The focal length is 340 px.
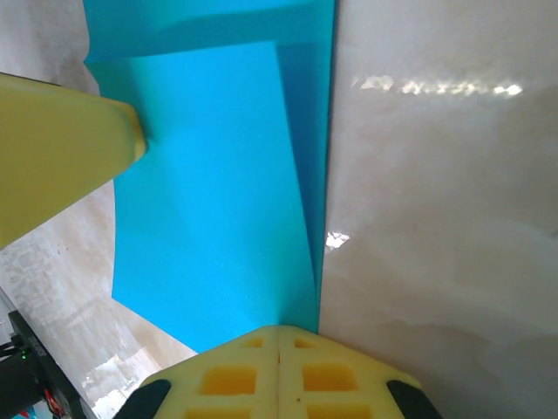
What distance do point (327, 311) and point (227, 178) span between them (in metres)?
0.040

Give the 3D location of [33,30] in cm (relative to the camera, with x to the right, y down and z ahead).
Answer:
(-10.2, -7.6, 14.1)

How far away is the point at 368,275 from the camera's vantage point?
0.069 metres

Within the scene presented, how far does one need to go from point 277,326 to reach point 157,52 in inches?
3.06

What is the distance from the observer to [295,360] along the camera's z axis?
7.1 cm

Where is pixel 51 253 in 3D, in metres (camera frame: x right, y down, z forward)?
(-0.157, 0.028, 0.234)

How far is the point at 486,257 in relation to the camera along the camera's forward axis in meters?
0.053

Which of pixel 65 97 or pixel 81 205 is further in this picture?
pixel 81 205

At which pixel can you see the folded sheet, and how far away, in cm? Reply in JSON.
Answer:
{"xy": [210, 219], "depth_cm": 9.5}

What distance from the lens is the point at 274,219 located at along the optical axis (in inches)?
3.15

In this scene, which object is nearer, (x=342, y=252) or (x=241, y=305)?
(x=342, y=252)

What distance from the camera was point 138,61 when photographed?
0.094 m

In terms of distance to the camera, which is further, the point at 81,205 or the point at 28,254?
the point at 28,254

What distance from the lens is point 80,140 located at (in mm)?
74

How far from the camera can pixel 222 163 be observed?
0.278 ft

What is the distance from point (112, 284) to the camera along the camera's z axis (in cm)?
16.4

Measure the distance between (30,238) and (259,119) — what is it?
271mm

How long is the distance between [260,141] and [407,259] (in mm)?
39
